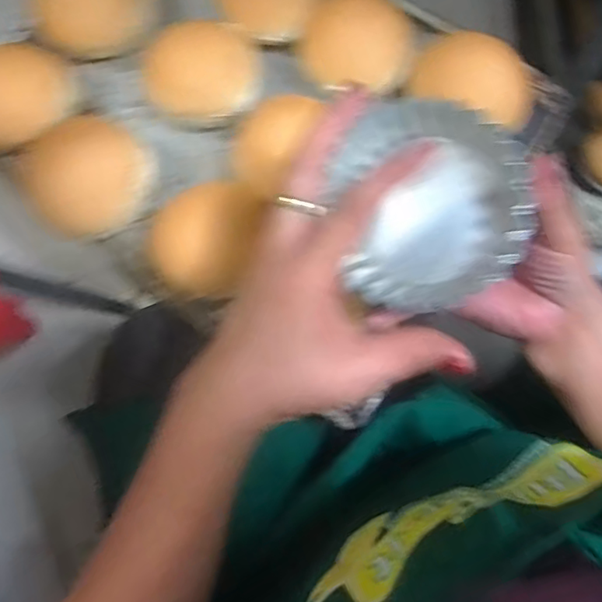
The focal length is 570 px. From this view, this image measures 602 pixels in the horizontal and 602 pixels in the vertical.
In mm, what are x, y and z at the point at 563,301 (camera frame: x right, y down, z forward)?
(144, -1, 302)

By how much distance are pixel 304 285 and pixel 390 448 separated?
0.218 m

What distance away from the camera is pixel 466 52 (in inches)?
15.76

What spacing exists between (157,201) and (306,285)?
0.256 meters

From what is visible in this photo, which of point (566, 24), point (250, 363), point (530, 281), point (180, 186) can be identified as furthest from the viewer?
point (566, 24)

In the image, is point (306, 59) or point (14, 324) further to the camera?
point (14, 324)

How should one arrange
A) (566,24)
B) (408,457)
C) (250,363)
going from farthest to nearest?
(566,24)
(408,457)
(250,363)

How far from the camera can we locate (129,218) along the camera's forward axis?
0.456 m

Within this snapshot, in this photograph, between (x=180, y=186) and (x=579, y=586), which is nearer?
(x=579, y=586)

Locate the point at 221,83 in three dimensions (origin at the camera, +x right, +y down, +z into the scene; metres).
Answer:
(-0.064, -0.178, 0.451)

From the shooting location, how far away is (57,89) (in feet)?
1.586

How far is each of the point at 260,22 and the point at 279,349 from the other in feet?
1.054

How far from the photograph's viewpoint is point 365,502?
0.427 meters

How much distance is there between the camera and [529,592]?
11.13 inches

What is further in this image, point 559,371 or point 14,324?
point 14,324

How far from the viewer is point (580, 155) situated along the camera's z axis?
2.138 ft

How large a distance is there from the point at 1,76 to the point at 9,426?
1.946ft

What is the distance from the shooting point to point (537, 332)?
31.7cm

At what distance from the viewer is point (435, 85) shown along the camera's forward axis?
0.427 metres

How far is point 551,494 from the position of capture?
32.7 cm

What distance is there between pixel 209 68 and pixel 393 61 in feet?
0.488

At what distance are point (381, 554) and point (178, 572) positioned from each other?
10.3 cm

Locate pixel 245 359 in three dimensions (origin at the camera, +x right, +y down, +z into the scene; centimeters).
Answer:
(-2.3, 2.4, 26.8)
